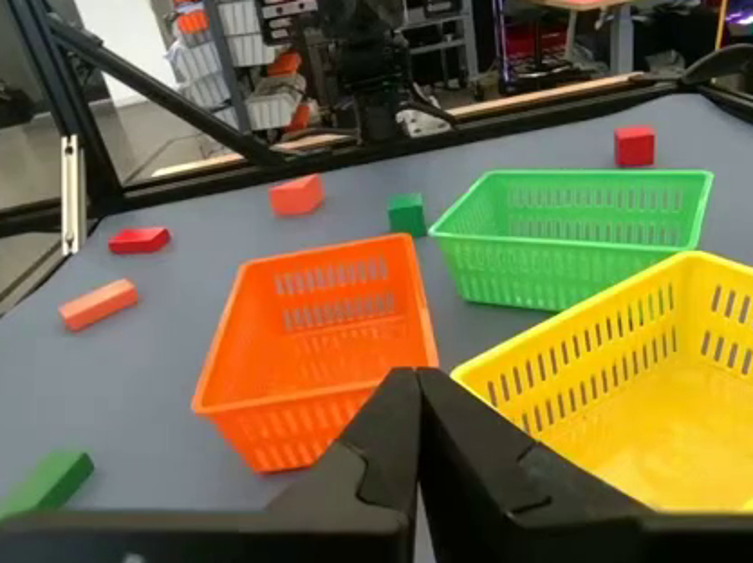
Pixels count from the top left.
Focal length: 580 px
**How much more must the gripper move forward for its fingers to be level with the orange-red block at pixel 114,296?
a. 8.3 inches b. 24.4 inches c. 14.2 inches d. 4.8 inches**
c. 14.2 inches

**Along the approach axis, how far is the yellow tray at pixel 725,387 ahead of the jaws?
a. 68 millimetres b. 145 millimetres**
b. 145 millimetres

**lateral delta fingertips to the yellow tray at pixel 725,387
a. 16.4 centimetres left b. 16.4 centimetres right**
b. 16.4 centimetres right

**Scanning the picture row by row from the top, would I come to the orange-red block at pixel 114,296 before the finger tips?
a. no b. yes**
b. yes

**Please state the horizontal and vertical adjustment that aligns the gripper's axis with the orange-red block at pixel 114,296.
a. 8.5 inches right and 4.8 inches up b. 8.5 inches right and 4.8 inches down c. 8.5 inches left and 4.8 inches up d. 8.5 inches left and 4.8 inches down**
d. 8.5 inches left and 4.8 inches down

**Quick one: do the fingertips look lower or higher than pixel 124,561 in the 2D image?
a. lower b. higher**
b. higher

